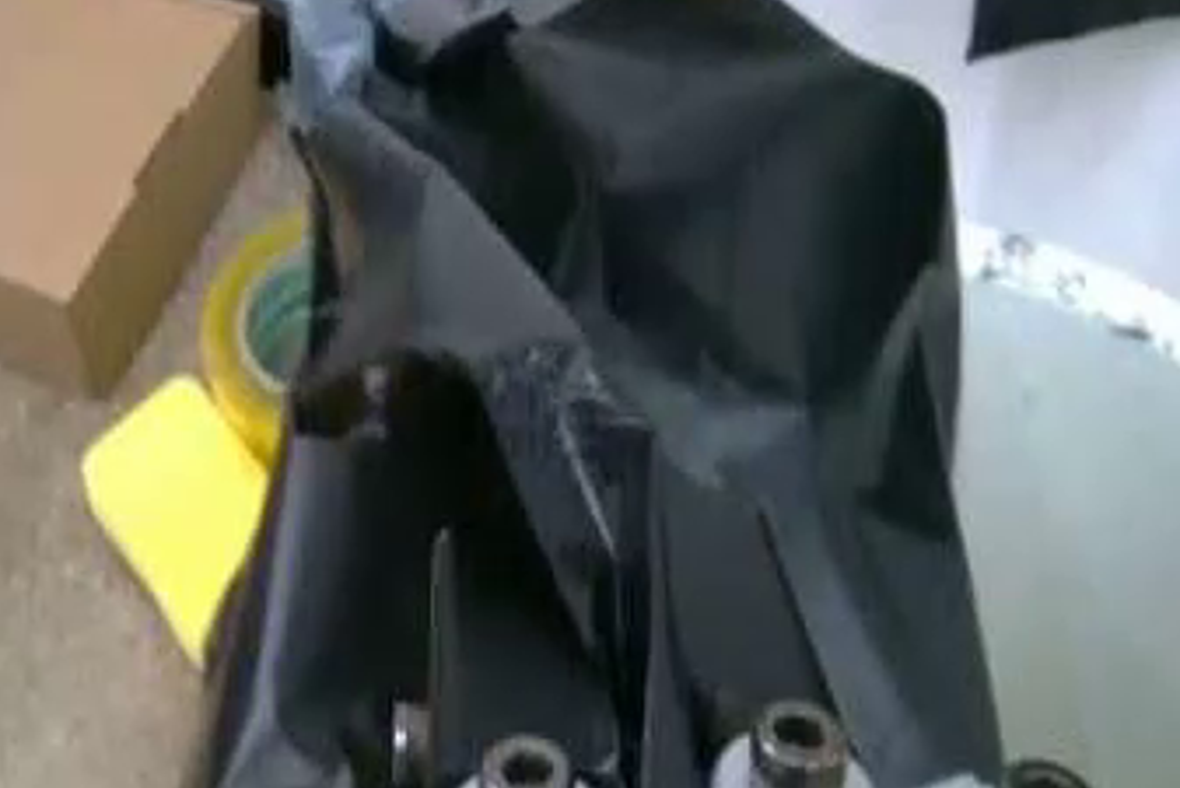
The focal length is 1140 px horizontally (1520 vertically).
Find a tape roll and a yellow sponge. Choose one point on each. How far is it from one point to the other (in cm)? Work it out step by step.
Tape roll: at (264, 292), depth ≈ 59.5 cm
Yellow sponge: at (176, 485), depth ≈ 54.5 cm
Gap in the image plane ≈ 8.2 cm
Depth gap = 59.5 - 54.5 = 5.0 cm
Straight-line distance = √(gap in the image plane² + depth gap²) = √(8.2² + 5.0²) = 9.6 cm
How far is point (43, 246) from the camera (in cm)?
58.9
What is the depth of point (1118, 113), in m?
0.444
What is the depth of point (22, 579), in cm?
55.7
